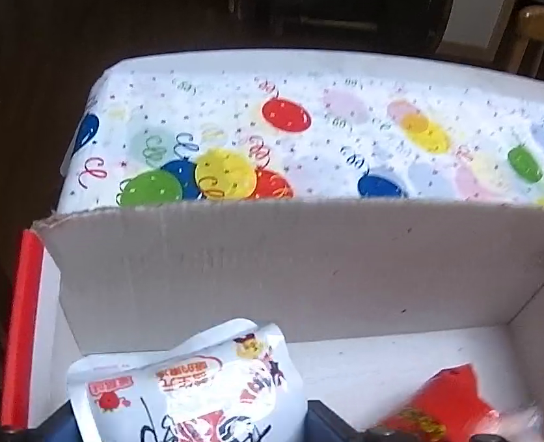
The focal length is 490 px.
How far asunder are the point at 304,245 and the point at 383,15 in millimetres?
1887

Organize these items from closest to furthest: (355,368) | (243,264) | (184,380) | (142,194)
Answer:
1. (184,380)
2. (243,264)
3. (355,368)
4. (142,194)

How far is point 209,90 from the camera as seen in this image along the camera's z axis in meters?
0.424

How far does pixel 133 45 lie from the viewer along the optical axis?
1846mm

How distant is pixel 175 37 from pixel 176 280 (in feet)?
6.259

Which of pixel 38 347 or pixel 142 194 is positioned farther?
pixel 142 194

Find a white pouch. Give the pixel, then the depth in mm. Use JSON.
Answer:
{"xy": [204, 424], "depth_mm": 123}

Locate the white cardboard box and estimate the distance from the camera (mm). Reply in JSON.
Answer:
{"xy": [315, 268], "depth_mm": 221}

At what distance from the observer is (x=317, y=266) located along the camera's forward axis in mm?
221

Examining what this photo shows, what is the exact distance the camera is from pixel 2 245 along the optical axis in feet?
3.727

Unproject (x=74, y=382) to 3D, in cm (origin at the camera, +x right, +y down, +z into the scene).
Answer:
(-5.5, 4.5, 12.3)

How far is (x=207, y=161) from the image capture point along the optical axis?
36.1 centimetres

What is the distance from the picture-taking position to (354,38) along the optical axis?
193.7 centimetres

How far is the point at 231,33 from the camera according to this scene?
1.967 m

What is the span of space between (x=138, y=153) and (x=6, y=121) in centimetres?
140.9

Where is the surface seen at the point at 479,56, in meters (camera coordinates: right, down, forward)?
(1.045, -0.836, 2.171)

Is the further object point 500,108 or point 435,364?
point 500,108

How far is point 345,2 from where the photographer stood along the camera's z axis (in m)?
1.748

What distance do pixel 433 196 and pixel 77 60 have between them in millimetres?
1749
